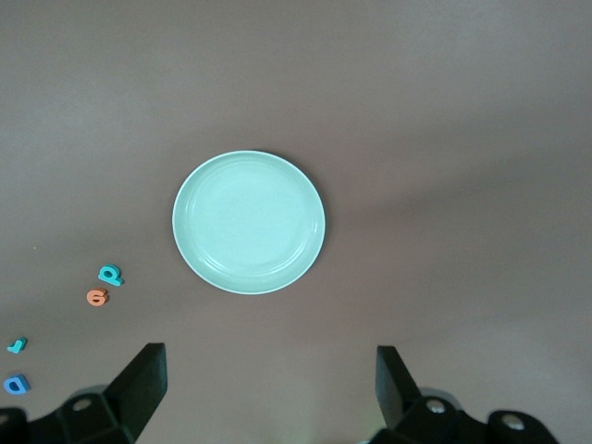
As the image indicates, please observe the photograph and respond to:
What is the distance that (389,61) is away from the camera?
43.2 cm

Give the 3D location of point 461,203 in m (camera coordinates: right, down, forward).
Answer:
(0.224, -0.027, 0.491)

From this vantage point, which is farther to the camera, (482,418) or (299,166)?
(482,418)

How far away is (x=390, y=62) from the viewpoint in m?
0.432

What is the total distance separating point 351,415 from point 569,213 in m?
0.463

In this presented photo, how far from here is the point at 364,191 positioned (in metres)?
0.481

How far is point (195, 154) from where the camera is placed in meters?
0.458

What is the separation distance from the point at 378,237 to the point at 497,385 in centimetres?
34.8

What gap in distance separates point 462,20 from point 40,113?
0.524 meters

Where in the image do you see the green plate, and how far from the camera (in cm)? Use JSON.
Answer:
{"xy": [247, 223], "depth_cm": 48.7}

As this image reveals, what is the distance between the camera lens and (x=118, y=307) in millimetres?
525

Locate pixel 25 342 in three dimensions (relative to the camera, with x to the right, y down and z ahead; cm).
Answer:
(-41.4, 18.1, 53.8)

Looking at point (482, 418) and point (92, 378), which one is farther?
point (482, 418)

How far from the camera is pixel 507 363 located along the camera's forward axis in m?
0.580

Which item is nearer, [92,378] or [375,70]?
[375,70]

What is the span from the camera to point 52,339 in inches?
21.18

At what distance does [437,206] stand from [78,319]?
21.57 inches

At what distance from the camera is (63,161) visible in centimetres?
45.5
